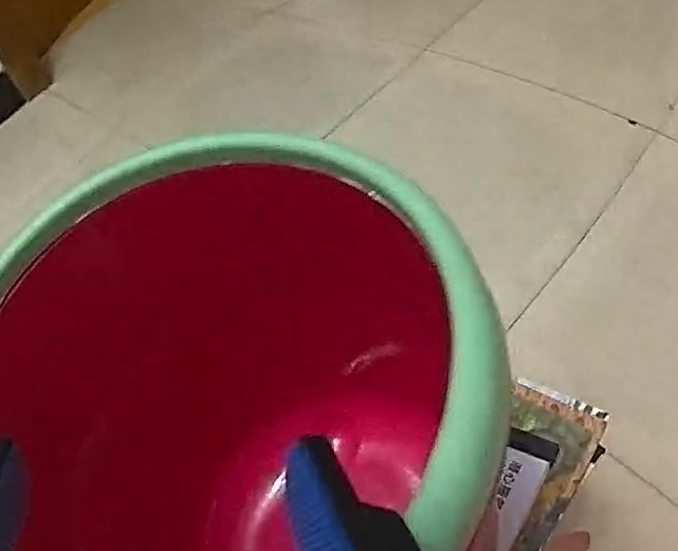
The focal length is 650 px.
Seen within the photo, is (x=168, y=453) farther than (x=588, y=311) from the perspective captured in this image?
No

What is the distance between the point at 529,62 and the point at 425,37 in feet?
0.79

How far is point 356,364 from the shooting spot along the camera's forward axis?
0.38 m

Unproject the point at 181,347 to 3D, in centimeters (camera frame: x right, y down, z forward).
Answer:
(-8.6, 4.0, 34.8)

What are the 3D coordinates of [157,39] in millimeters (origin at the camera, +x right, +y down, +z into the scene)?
(-467, -646, 1635)

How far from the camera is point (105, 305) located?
0.31 m

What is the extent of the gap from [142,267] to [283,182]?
90 millimetres

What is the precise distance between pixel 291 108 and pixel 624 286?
725 millimetres

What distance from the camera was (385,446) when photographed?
1.289 ft

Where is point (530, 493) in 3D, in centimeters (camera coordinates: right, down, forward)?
(12.9, 13.4, 38.8)

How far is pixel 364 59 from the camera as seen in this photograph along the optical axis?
50.24 inches

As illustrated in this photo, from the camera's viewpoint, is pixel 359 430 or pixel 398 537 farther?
pixel 359 430

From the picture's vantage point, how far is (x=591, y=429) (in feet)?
1.34

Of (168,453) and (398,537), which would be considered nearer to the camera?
(398,537)

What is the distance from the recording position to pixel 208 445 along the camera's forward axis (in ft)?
1.27

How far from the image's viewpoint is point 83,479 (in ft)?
1.05

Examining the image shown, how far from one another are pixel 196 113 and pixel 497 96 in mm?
630

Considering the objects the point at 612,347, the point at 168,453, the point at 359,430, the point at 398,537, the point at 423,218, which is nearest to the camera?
the point at 398,537

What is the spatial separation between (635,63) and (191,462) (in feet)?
3.44

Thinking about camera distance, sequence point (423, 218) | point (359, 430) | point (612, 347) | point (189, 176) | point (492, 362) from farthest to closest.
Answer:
1. point (612, 347)
2. point (359, 430)
3. point (189, 176)
4. point (423, 218)
5. point (492, 362)

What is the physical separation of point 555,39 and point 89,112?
1087mm

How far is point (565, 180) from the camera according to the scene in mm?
926

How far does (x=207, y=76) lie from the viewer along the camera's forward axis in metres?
1.42
